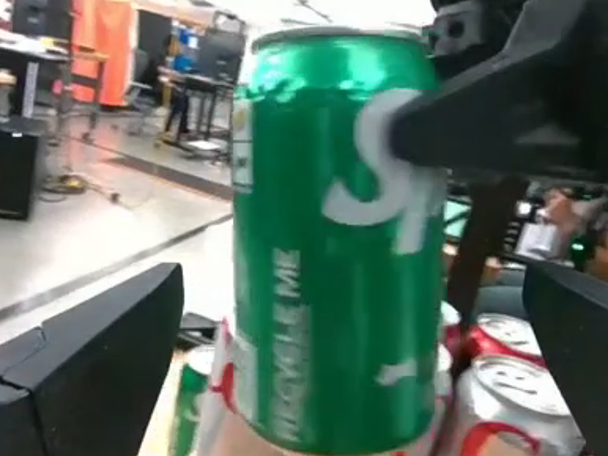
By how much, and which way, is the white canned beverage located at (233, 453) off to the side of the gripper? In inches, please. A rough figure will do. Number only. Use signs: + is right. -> -2
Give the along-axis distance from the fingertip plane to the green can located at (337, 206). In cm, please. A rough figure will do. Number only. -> 3
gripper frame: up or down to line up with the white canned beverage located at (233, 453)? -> down
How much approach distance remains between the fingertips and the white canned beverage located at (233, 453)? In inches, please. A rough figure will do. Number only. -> 5
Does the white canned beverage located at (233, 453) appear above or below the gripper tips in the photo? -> below
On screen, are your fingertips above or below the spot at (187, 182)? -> below
